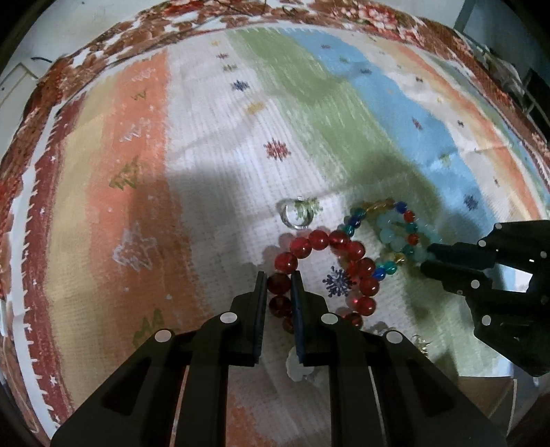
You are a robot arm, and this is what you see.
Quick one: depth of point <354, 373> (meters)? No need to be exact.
0.05 meters
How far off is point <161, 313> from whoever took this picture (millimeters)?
118 millimeters
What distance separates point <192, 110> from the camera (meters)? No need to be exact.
0.19 meters
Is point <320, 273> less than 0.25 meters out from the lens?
yes
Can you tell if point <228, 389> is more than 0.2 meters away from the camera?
no
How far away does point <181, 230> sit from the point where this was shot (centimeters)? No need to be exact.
14 centimeters
